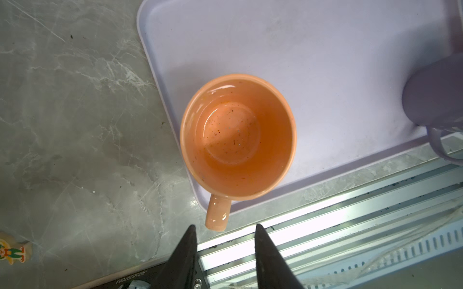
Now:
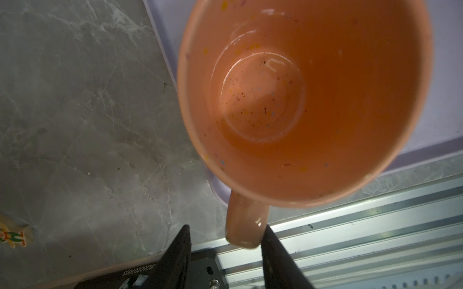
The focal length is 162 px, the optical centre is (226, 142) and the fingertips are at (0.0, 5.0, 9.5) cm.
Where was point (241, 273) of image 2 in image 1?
[220, 273]
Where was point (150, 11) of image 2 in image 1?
[155, 75]
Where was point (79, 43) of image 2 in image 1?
[98, 92]
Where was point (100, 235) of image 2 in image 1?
[97, 246]
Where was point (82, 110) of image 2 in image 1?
[94, 141]
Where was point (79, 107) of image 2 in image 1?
[92, 138]
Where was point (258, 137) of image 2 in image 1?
[230, 160]
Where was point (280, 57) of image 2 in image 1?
[242, 108]
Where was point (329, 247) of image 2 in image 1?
[287, 245]
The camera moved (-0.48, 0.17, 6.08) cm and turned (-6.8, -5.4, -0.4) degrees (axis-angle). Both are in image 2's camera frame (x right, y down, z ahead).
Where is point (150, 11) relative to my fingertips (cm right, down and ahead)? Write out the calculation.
In image 1: (155, 75)
Lens distortion: small
Corrected for the turn = (155, 75) rotated by (6.8, 5.4, 0.4) degrees = (170, 54)
Parallax in y = 54 - 11 = 43 px
Pixels from centre = 54 - 142 = -88 px
Depth = (focal length * move down - pixels from centre * move ahead) / parallax = (162 * 0.17 - (-88) * 6.08) / 43 = (27.54 - (-535.04)) / 43 = 562.58 / 43 = 13.1 cm
Right of the camera: about -6.2 cm
Down from the camera: about -9.9 cm
From the fingertips = (right, down, depth) - fingertips = (-6.2, -9.9, 13.1) - (0.0, 5.0, 9.5) = (-6.2, -14.9, 3.6) cm
Between the fingers? no
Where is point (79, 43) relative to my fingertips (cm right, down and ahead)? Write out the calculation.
In image 1: (98, 92)
Lens distortion: small
Corrected for the turn = (98, 92) rotated by (6.8, 5.4, 0.4) degrees = (117, 73)
Parallax in x = 117 - 79 = 38 px
Pixels from centre = 117 - 226 = -109 px
Depth = (focal length * move right - pixels from centre * move ahead) / parallax = (162 * (-0.48) - (-109) * 6.08) / 38 = (-77.76 - (-662.72)) / 38 = 584.96 / 38 = 15.4 cm
Right of the camera: about -14.0 cm
Down from the camera: about -8.8 cm
From the fingertips = (right, down, depth) - fingertips = (-14.0, -8.8, 15.4) - (0.0, 5.0, 9.5) = (-14.0, -13.8, 5.9) cm
Between the fingers? no
